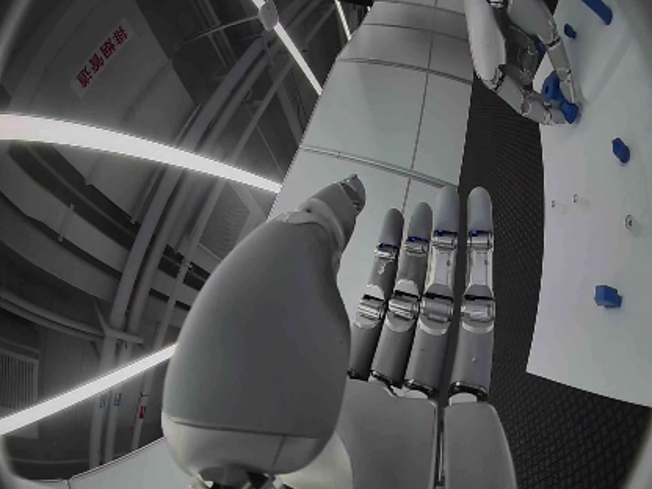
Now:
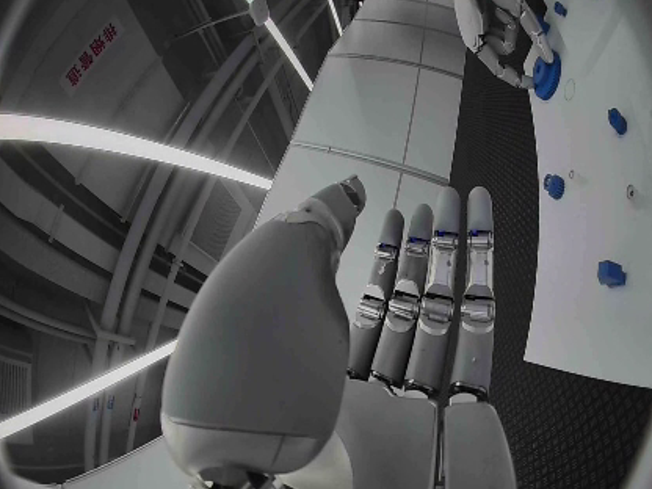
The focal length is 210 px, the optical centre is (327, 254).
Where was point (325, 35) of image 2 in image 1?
[333, 39]
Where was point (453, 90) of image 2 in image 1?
[462, 95]
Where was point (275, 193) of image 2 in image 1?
[284, 197]
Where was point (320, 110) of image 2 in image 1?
[329, 114]
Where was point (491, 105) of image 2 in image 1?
[499, 117]
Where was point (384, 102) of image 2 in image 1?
[393, 108]
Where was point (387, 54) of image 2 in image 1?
[396, 58]
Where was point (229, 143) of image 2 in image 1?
[238, 146]
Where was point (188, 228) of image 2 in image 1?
[197, 229]
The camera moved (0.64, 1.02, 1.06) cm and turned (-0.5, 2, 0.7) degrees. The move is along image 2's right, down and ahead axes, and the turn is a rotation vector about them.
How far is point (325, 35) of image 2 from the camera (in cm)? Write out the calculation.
Match in image 1: (333, 39)
Lens distortion: small
With the camera's turn undone = (333, 39) rotated by (0.5, -2, -0.7) degrees = (323, 35)
Shift in x = 323 - 325 = -2 px, too small to triangulate
Depth by eye ≈ 324.5 cm
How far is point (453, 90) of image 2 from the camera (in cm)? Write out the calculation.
Match in image 1: (462, 95)
Lens distortion: too large to triangulate
Depth by eye ≈ 117.8 cm
